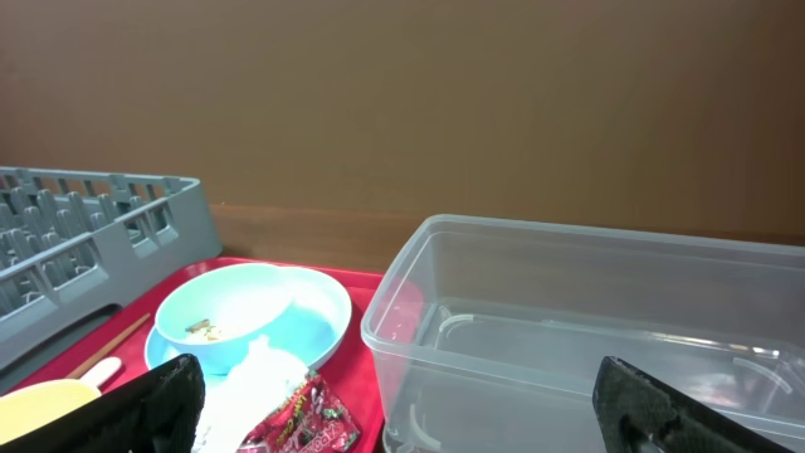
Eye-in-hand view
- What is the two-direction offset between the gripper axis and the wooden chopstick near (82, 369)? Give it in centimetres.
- The gripper should go 27.9 cm left and 19.1 cm down.
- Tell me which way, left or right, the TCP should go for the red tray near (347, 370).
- Left, that's it.
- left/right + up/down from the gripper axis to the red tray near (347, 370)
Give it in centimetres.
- The in-plane displacement from the gripper axis to the red tray near (347, 370) amounts to 4.4 cm left and 18.2 cm down.
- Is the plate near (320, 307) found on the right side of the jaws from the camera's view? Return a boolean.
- False
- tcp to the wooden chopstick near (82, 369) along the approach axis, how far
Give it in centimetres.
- That'd be 19.6 cm.
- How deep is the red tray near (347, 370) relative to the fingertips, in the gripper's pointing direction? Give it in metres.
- About 0.189 m.
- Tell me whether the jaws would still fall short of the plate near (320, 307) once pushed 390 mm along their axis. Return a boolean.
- False
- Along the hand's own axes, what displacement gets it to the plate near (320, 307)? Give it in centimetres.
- The hand-frame displacement from the fingertips to the plate near (320, 307) is 8.1 cm left, 17.4 cm down and 26.5 cm forward.
